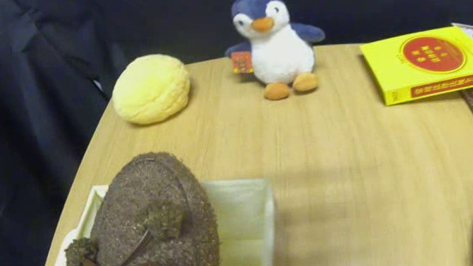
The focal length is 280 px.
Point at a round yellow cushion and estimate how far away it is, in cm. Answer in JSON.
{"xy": [151, 89], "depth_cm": 49.3}
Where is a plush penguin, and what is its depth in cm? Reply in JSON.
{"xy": [275, 46], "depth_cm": 41.9}
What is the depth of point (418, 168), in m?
0.32
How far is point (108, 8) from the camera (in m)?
0.68
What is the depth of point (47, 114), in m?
0.86
